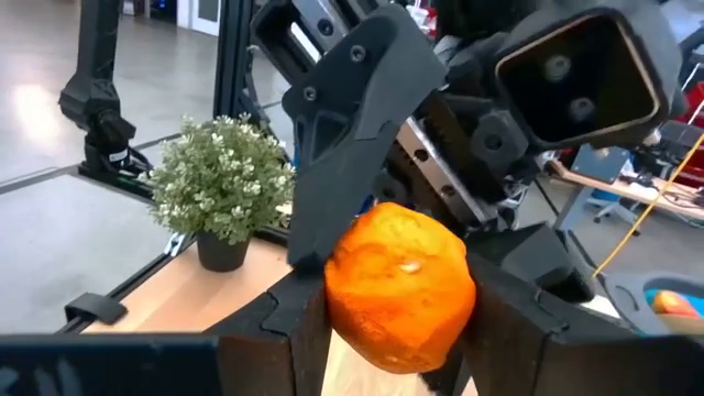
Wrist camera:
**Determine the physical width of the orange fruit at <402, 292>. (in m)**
0.035 m.

